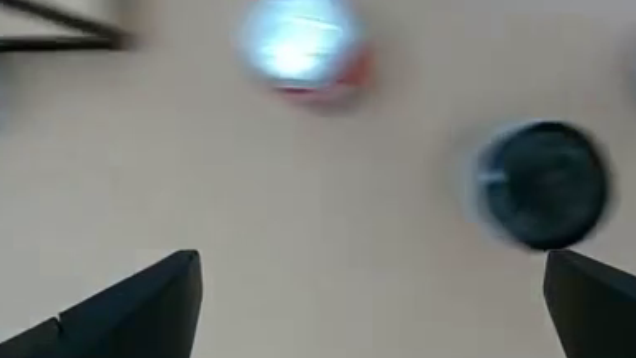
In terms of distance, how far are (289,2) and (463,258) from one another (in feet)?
0.78

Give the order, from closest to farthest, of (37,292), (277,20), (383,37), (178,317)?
1. (178,317)
2. (277,20)
3. (383,37)
4. (37,292)

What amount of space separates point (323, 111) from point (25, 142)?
0.824 ft

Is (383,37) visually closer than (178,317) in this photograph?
No

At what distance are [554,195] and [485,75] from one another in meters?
0.13

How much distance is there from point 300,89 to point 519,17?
192 mm

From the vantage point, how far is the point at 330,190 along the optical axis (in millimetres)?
402

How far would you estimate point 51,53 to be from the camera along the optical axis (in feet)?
1.43

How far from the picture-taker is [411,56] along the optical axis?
387mm

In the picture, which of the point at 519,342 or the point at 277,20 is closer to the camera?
the point at 277,20

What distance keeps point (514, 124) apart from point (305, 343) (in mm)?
230

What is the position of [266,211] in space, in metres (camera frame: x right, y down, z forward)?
(-0.040, 0.026, 0.415)

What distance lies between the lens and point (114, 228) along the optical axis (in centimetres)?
43.5

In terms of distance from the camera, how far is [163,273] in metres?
0.10

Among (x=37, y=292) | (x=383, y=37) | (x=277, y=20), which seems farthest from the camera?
(x=37, y=292)

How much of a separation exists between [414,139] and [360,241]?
90 millimetres

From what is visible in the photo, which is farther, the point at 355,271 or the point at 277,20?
the point at 355,271

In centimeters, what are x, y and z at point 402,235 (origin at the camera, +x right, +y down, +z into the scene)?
(6.6, 4.3, 41.2)

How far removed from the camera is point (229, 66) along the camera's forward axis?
412 millimetres

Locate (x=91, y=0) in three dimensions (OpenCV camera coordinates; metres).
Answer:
(-0.158, -0.124, 0.374)

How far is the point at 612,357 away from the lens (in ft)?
0.28

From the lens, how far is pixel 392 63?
1.276ft

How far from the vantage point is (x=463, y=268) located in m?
0.41
